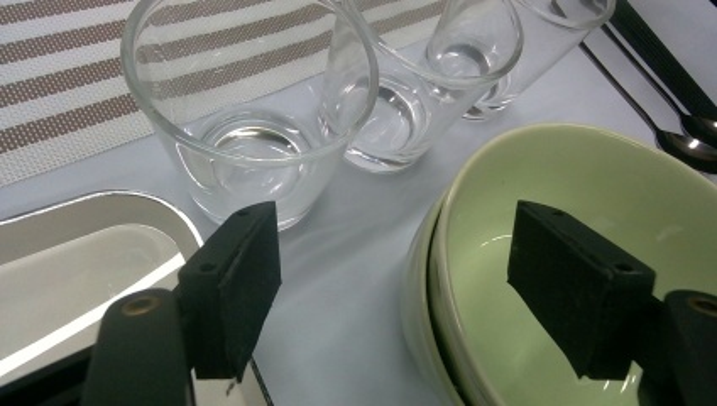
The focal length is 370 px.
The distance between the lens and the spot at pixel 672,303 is 0.064 meters.
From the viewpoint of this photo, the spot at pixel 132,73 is 0.097 meters away.
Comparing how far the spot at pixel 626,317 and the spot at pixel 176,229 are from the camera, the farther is the spot at pixel 176,229.
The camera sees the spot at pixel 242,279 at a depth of 0.075 meters.
